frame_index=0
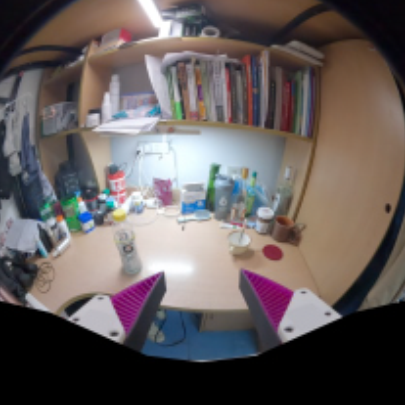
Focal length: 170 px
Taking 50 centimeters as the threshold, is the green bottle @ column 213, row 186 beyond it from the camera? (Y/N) Y
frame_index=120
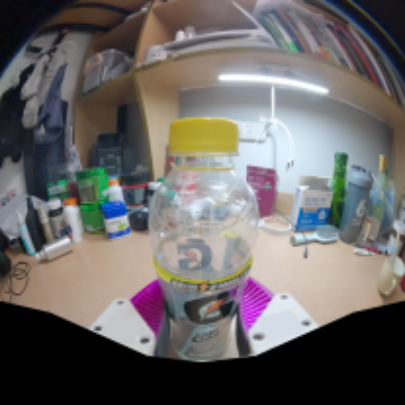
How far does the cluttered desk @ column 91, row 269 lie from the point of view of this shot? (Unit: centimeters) 27.3 centimeters
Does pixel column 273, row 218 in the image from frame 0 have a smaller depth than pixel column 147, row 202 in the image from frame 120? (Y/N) N
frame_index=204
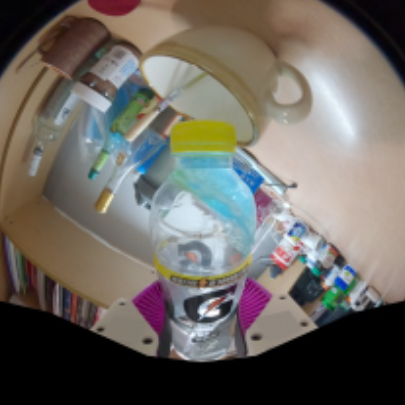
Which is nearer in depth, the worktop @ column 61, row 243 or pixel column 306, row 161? pixel column 306, row 161
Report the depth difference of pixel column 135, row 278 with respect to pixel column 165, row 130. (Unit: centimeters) 17.3 centimeters
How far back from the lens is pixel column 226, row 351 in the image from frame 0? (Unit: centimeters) 80.4 centimeters
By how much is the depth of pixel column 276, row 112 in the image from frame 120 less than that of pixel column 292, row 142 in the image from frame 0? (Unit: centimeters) 17.2 centimeters
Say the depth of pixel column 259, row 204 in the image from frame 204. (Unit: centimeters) 52.8 centimeters
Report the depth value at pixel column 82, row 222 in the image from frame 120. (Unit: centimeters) 40.3 centimeters
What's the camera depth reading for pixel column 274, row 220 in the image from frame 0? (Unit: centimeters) 80.5 centimeters
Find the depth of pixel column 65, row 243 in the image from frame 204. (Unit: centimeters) 36.5 centimeters
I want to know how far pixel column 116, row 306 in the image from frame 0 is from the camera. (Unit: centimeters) 8.0 centimeters
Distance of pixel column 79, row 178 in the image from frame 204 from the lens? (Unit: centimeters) 54.6 centimeters
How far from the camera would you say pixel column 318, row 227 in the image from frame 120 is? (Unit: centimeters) 41.9 centimeters
